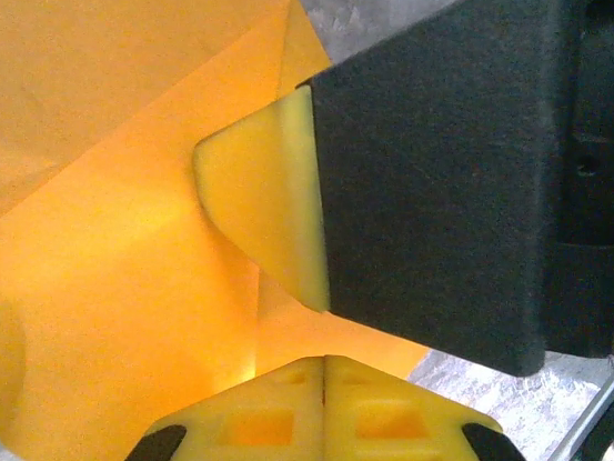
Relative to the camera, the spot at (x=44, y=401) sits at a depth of 88 mm.
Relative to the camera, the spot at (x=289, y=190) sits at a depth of 64 mm.
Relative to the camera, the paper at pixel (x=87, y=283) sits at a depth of 87 mm.
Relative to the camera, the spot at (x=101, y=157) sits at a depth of 84 mm.
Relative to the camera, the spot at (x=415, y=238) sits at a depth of 61 mm.
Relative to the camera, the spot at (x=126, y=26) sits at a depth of 82 mm.
